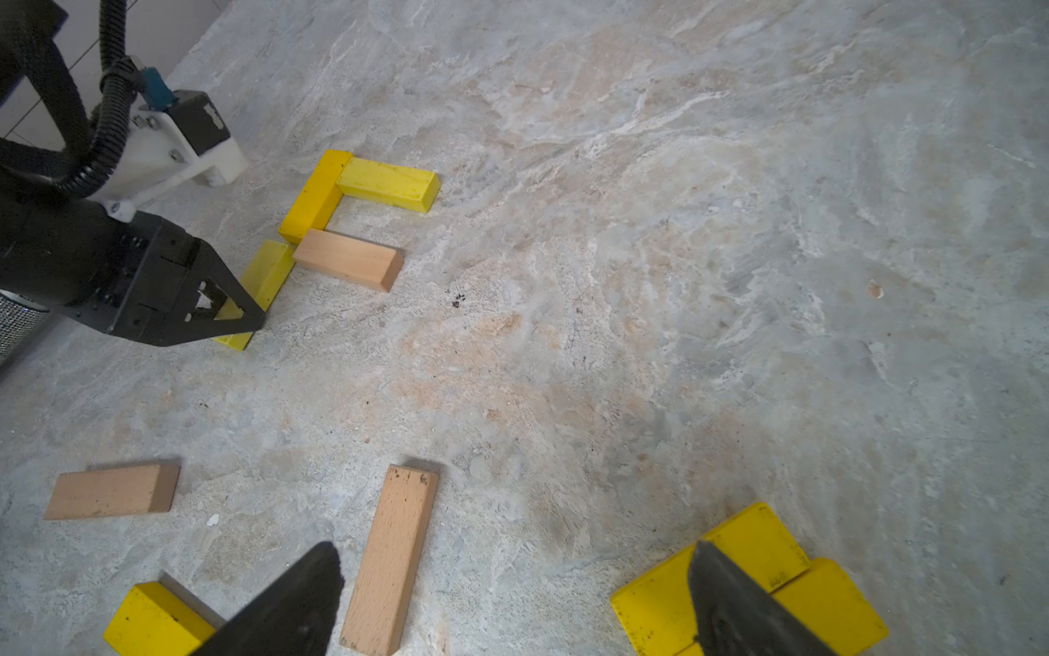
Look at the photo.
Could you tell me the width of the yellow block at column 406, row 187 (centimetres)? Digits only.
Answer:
3.2
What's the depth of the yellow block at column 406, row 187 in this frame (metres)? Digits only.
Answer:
0.306
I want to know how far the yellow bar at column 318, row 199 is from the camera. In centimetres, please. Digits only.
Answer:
32.2
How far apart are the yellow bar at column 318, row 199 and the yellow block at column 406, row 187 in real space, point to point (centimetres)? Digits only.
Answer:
8.3
